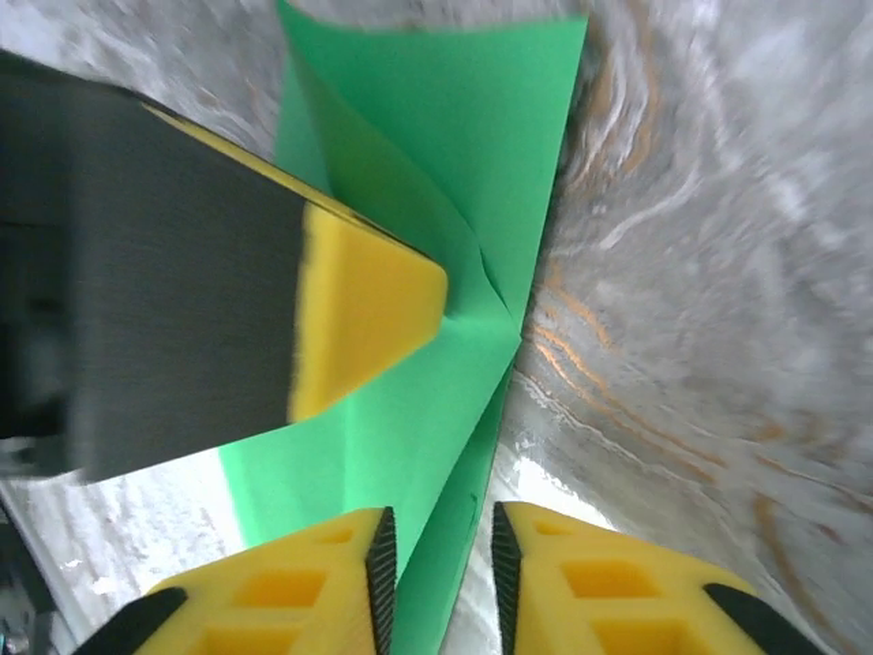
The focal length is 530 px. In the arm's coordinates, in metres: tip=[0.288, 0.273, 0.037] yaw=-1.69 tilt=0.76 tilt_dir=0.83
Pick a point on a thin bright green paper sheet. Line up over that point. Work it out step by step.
Thin bright green paper sheet: pixel (431, 130)
Where the gripper would land: (518, 488)
Gap right in the picture ≈ -0.018 m
Gap up in the picture ≈ 0.079 m
Picture right, in the arm's axes = (cos(yaw), sin(yaw)) = (cos(-1.69), sin(-1.69)) = (-0.119, -0.993)
Picture up, in the arm's axes = (-sin(yaw), cos(yaw)) = (0.993, -0.119)
Move = gap right * picture right + gap up * picture up = -0.018 * (-0.119, -0.993) + 0.079 * (0.993, -0.119) = (0.081, 0.008) m
Goal = tip + move = (0.288, 0.273) + (0.081, 0.008) = (0.369, 0.281) m
Length of the move = sqrt(0.081^2 + 0.008^2) = 0.081 m
Already lined up (within 0.02 m)? 0.081 >= 0.02, so no
